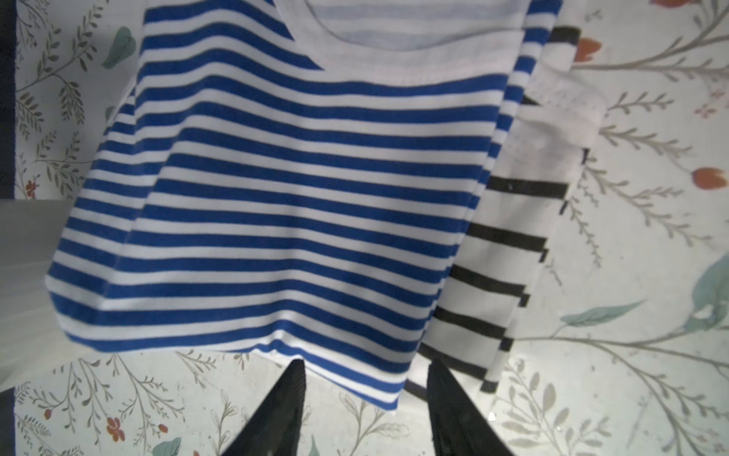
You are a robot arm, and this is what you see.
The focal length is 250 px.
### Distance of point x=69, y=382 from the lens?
It's roughly 20.0 centimeters from the lens.

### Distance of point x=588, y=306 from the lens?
It's roughly 10.3 centimeters from the lens.

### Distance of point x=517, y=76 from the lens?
It's roughly 8.8 centimeters from the lens.

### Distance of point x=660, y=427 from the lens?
It's roughly 9.9 centimeters from the lens.

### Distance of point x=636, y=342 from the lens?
It's roughly 10.0 centimeters from the lens.

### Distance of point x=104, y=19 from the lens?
It's roughly 16.4 centimeters from the lens.

